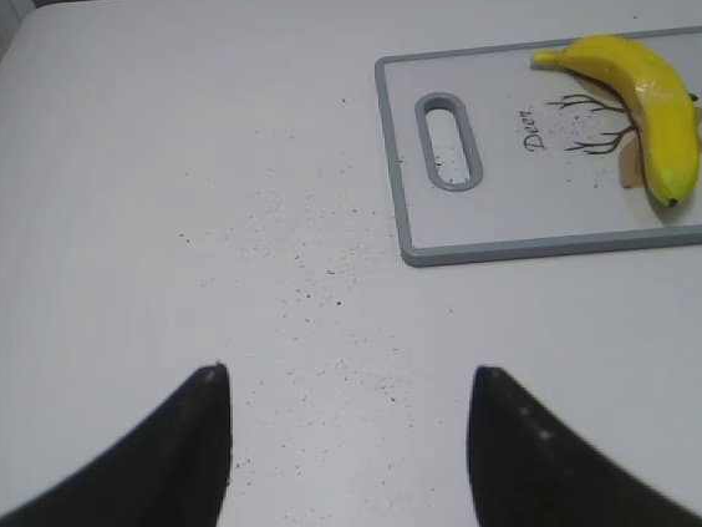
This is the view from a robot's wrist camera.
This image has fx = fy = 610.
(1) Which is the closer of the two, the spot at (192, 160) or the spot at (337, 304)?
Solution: Looks like the spot at (337, 304).
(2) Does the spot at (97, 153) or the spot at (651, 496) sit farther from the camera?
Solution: The spot at (97, 153) is more distant.
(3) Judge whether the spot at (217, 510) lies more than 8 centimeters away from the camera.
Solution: Yes.
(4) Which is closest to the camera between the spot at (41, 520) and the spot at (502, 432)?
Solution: Pretty sure it's the spot at (41, 520).
